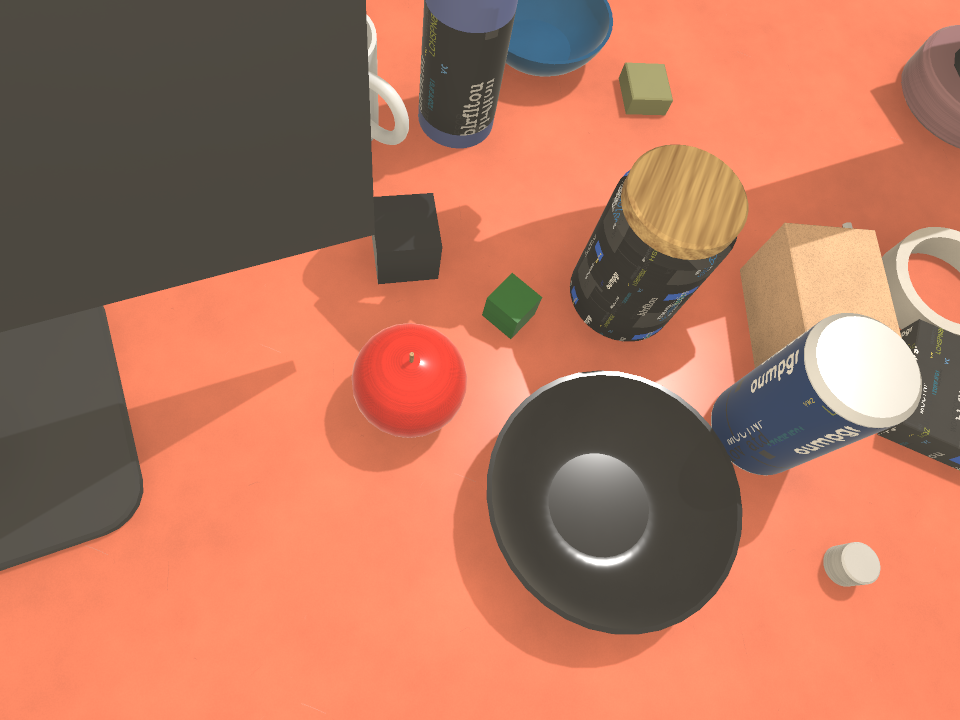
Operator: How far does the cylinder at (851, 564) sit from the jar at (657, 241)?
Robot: 0.239 metres.
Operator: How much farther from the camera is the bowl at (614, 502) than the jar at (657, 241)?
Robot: 0.062 metres.
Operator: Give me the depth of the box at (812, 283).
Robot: 0.440 metres.
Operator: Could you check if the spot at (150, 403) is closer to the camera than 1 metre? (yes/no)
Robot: Yes.
